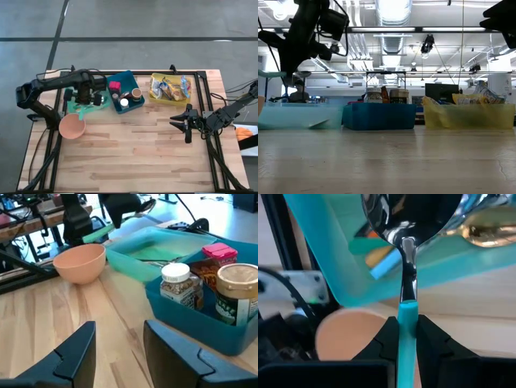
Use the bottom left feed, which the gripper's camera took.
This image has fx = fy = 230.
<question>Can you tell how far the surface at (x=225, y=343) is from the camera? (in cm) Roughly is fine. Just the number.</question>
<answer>34</answer>
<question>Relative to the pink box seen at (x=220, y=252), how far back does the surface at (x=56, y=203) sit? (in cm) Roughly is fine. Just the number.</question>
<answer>135</answer>
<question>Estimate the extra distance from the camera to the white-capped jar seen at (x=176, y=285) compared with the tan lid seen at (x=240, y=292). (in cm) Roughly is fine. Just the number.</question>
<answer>6</answer>
